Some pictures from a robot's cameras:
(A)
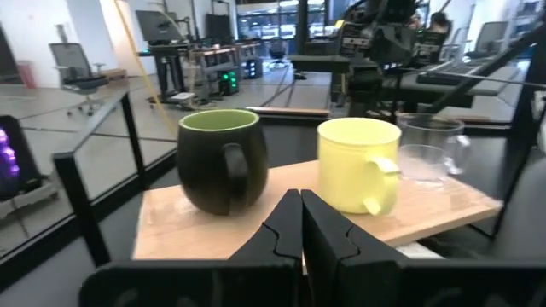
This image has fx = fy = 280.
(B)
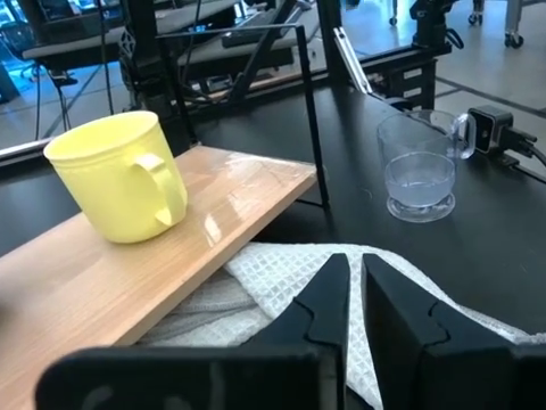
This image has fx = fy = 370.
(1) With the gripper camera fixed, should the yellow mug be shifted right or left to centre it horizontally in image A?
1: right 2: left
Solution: 2: left
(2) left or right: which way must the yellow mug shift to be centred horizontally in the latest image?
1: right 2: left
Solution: 1: right
